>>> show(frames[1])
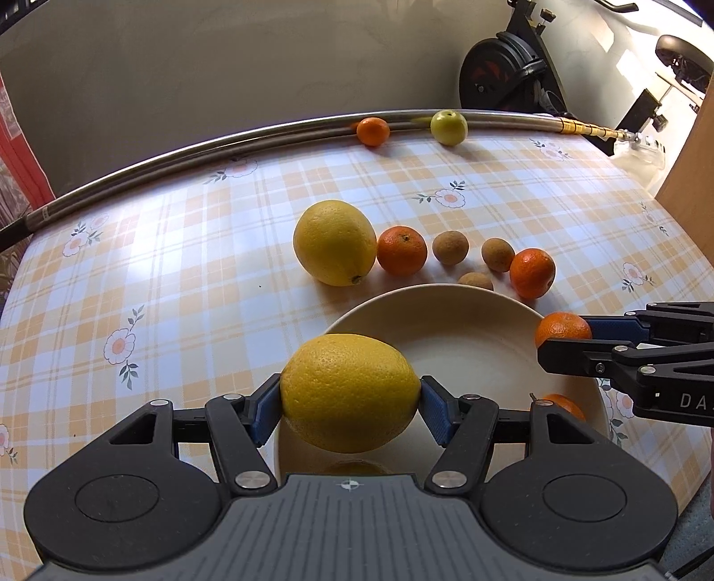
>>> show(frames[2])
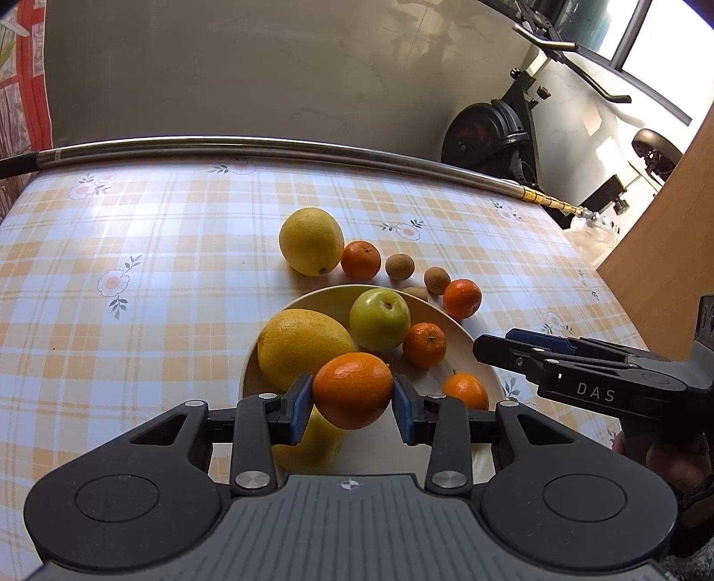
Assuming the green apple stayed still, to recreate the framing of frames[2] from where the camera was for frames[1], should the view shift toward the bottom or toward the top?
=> toward the top
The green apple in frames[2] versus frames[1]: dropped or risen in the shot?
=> dropped
